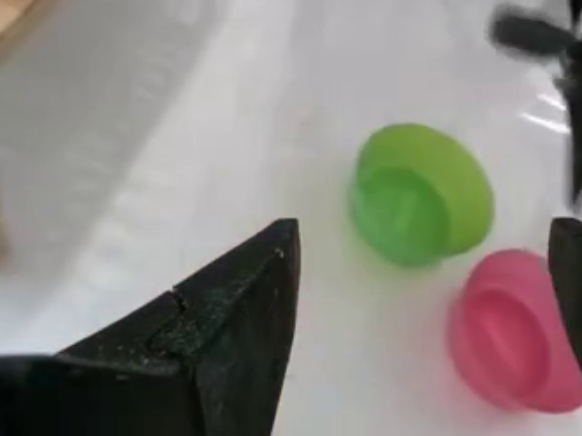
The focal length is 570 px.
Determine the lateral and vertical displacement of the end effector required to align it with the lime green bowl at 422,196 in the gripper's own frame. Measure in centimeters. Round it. 3 centimeters to the right, then 15 centimeters down
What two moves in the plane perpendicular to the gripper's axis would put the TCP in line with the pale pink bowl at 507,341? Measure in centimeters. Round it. 9 centimeters to the right, then 24 centimeters down
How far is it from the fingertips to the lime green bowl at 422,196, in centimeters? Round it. 39 centimeters
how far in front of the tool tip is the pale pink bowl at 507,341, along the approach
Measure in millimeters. 270 millimeters
